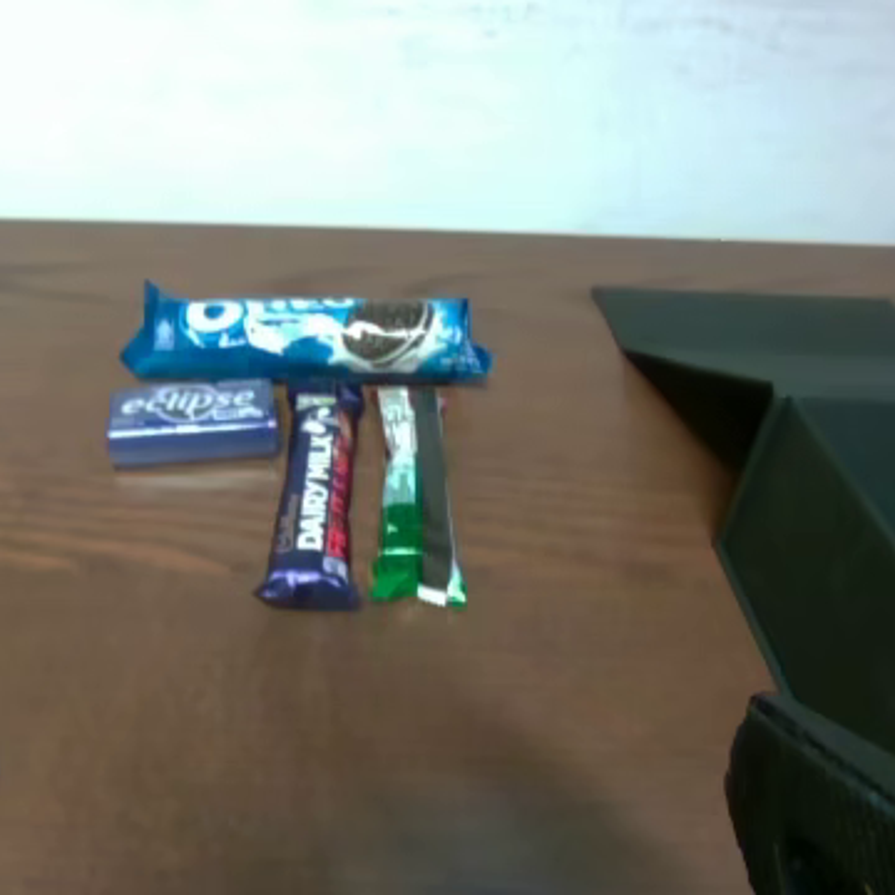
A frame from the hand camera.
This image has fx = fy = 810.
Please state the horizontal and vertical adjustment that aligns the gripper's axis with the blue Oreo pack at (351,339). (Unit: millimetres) Left by 2 mm / down by 58 mm
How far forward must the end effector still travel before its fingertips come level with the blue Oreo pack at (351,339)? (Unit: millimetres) Around 322 mm
